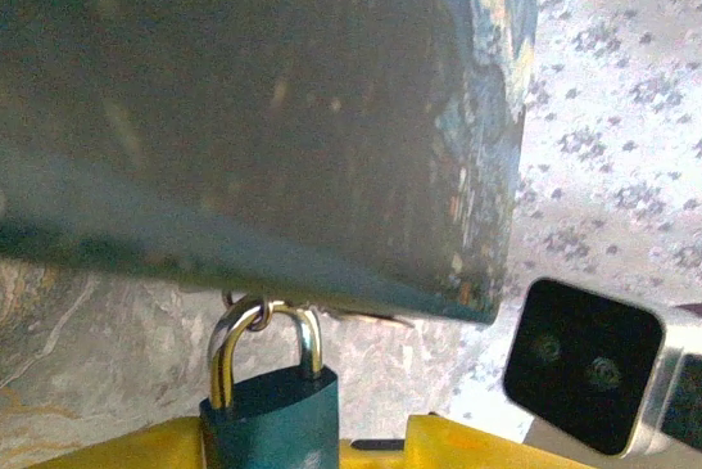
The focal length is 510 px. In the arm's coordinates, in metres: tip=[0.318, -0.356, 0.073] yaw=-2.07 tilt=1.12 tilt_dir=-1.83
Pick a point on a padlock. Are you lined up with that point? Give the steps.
Padlock: pixel (271, 425)
Going straight down, the gripper lands at: (95, 379)
Error right in the image ≈ -0.007 m (measured in the arm's xy plane; from this camera angle, the point appears right of the landing spot)
Error up in the image ≈ 0.007 m (measured in the arm's xy plane; from this camera angle, the point appears below the landing spot)
Image right, in the arm's axes = (cos(yaw), sin(yaw)) = (cos(-2.07), sin(-2.07)) = (-0.479, -0.878)
Image up, in the arm's axes = (-sin(yaw), cos(yaw)) = (0.878, -0.479)
Move = error right × image right + error up × image up = -0.007 × (-0.479, -0.878) + 0.007 × (0.878, -0.479) = (0.009, 0.003) m
New position = tip + move = (0.318, -0.356) + (0.009, 0.003) = (0.327, -0.353) m
Distance to move = √(0.009² + 0.003²) = 0.009 m
Lined up (within 0.02 m)? 0.009 < 0.02, so yes
